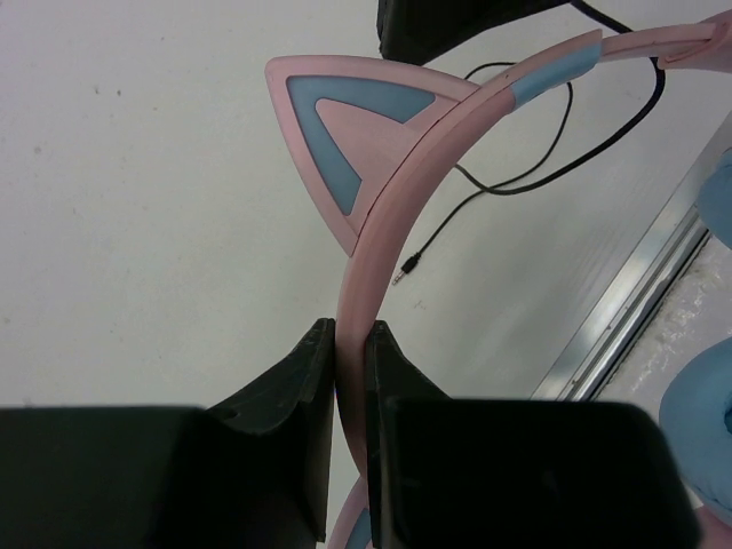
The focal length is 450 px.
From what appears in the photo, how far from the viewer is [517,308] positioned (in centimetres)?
36.9

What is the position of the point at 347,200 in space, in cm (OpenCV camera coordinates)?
(-0.6, -2.2, 12.1)

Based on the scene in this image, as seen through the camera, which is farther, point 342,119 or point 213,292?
point 213,292

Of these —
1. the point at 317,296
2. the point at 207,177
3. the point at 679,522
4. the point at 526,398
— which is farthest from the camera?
the point at 207,177

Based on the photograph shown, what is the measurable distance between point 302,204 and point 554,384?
0.870 feet

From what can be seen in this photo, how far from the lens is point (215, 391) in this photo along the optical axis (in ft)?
1.341

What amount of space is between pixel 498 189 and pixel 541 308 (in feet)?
0.348

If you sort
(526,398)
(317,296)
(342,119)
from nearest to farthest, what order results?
(342,119)
(526,398)
(317,296)

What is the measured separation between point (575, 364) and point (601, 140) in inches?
7.33

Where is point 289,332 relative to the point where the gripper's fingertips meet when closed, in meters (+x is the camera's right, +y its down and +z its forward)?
(-0.065, 0.030, 0.252)

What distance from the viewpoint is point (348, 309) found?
0.125m

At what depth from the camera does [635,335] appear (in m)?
0.350

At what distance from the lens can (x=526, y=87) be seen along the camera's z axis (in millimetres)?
117

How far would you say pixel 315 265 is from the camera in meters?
0.402

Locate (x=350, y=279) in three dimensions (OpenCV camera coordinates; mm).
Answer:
(-5, 0, 124)

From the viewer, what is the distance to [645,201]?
0.359m

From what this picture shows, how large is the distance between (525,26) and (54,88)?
0.475 meters

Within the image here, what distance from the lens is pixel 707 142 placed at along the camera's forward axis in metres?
0.354

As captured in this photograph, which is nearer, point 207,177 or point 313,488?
point 313,488

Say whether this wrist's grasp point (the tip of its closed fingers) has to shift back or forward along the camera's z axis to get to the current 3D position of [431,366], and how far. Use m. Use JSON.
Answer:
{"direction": "forward", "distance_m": 0.228}

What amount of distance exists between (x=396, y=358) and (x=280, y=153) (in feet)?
1.147

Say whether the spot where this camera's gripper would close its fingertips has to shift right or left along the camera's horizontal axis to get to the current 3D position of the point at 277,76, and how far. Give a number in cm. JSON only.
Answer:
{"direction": "left", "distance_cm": 1.9}

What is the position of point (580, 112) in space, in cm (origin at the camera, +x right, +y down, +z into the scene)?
(17.8, -14.1, 37.2)

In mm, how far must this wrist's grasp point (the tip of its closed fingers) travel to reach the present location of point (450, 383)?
246

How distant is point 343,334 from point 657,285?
0.327 meters

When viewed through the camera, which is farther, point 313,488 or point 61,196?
point 61,196

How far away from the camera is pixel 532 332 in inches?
14.41
